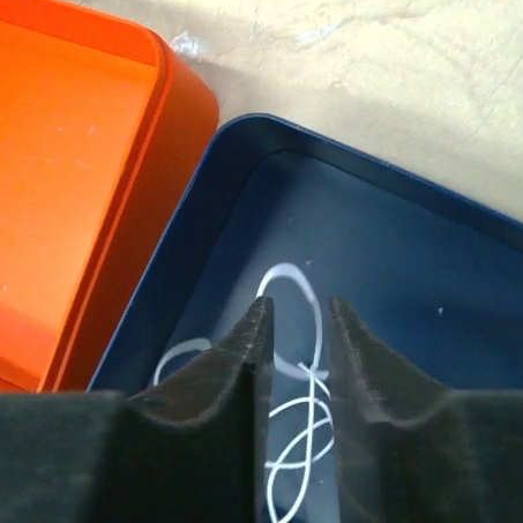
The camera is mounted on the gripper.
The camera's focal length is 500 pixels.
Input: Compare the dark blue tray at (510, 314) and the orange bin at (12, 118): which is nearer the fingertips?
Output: The dark blue tray.
